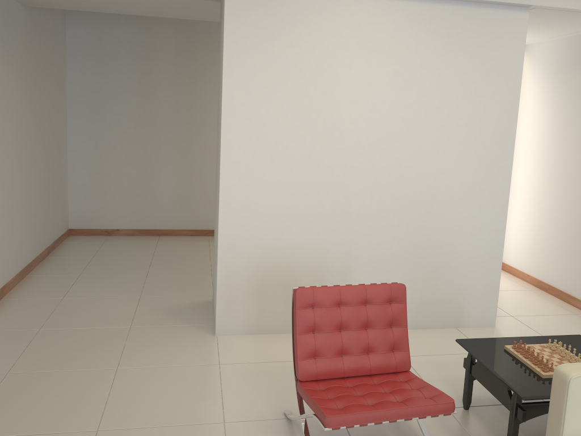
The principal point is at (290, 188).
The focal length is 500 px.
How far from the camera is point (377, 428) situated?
9.62ft

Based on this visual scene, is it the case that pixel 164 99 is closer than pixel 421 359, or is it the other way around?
pixel 421 359

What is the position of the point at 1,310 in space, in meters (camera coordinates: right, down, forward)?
(-2.51, 1.06, 4.37)

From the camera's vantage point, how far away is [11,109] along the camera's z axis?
480 cm

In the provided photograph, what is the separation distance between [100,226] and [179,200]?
1150mm

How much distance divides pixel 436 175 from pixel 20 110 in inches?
160

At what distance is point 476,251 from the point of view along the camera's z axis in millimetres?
4370

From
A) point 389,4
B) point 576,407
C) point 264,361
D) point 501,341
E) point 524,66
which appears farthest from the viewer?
point 524,66

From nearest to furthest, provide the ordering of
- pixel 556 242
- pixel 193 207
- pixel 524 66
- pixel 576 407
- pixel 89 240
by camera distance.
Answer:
pixel 576 407 < pixel 556 242 < pixel 524 66 < pixel 89 240 < pixel 193 207

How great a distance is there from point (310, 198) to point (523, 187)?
129 inches

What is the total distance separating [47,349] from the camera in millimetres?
3690

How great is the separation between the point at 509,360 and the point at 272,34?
273 cm

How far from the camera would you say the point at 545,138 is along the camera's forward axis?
222 inches

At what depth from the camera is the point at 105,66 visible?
269 inches

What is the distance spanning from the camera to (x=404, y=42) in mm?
3993

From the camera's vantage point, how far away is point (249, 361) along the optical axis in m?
3.65

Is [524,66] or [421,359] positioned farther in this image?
[524,66]

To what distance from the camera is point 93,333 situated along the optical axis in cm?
400

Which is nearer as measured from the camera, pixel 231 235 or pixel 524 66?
pixel 231 235

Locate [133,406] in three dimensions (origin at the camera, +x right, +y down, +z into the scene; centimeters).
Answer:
(-95, 132, 304)

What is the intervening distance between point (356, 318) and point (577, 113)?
3744 millimetres

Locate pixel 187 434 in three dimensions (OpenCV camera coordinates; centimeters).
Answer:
(-57, 137, 280)

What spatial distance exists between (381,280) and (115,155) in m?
4.42
